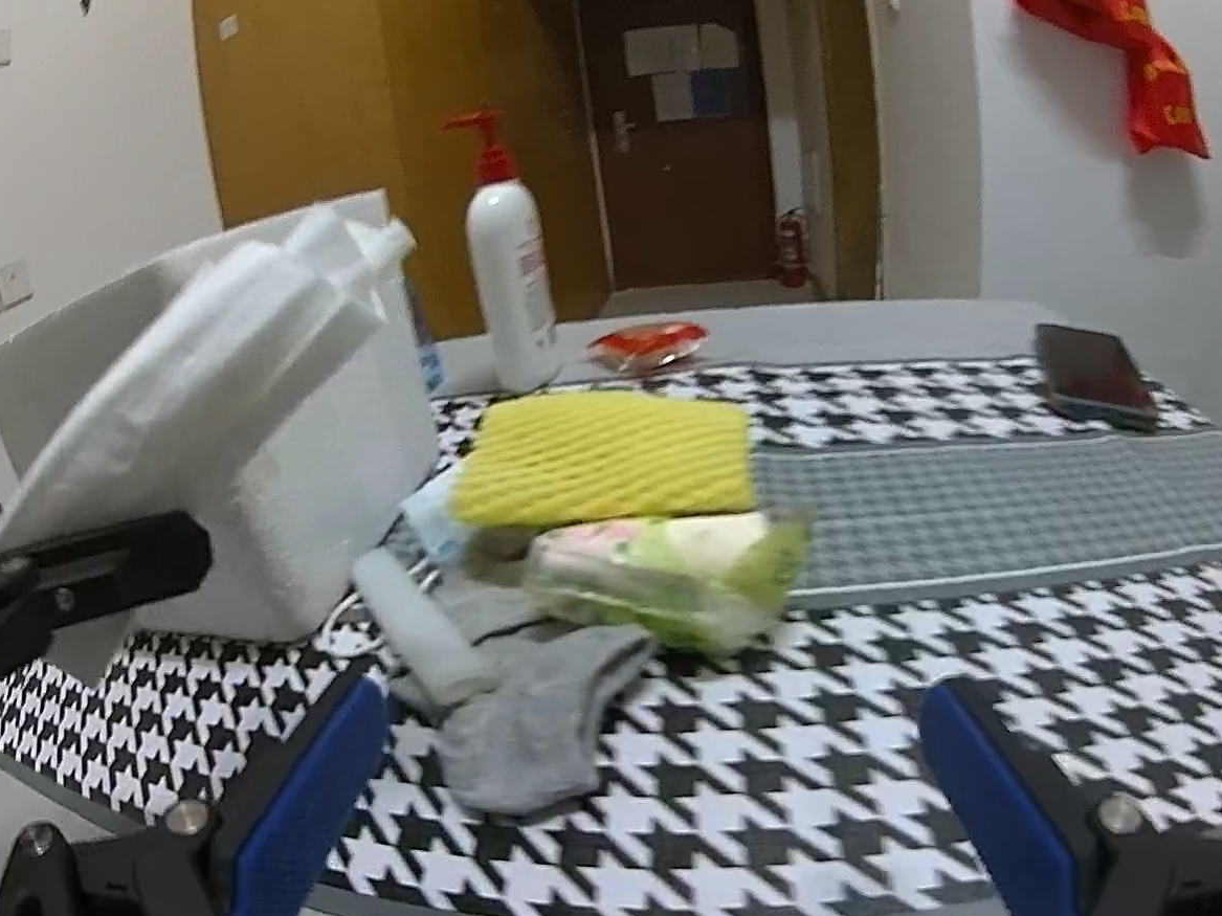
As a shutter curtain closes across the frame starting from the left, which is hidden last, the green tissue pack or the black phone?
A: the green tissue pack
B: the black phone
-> B: the black phone
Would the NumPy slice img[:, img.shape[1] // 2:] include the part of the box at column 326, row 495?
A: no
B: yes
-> A: no
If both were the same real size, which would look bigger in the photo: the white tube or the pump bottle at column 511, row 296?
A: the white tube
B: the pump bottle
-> A: the white tube
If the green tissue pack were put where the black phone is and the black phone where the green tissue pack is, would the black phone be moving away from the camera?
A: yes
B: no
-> B: no
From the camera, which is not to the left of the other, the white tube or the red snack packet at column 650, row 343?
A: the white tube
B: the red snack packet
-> B: the red snack packet
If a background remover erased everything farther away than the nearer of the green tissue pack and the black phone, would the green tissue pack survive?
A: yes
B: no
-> A: yes
